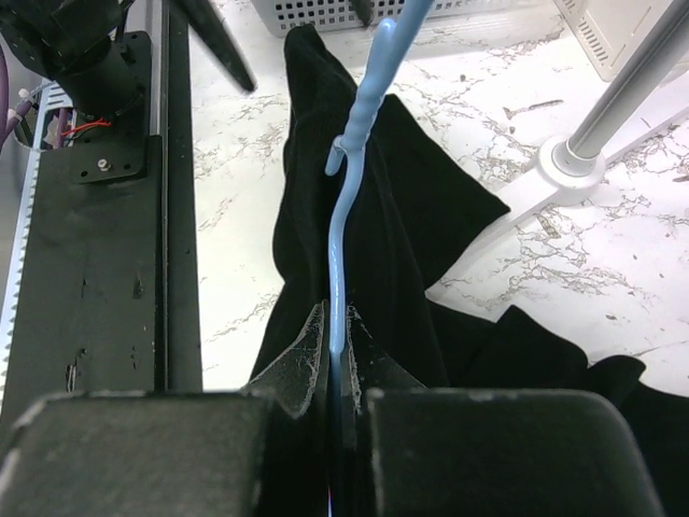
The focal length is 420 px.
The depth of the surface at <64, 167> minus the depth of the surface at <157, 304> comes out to 2.1 inches.
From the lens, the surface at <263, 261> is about 14.0 inches away.
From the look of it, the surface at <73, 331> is 13.1 inches from the camera.
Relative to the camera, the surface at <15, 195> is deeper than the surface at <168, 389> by 2.9 inches.
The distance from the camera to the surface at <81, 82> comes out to 14.5 inches.
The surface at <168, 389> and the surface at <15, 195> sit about 9.8 inches from each other.
